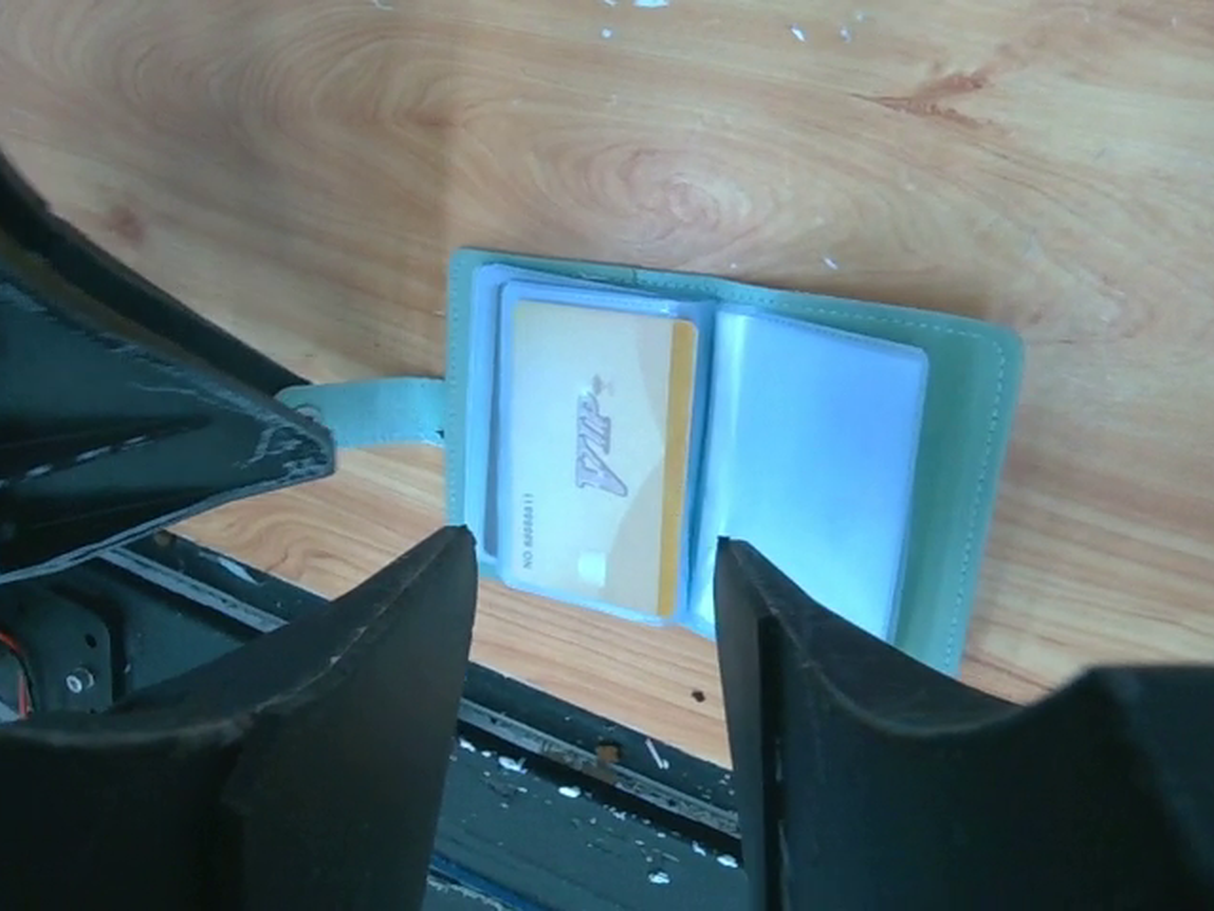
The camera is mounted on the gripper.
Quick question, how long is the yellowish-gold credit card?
about 8.5 centimetres
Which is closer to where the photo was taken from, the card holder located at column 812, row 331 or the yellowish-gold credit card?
the card holder
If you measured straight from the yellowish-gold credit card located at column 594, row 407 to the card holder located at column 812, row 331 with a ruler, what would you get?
about 6.4 centimetres
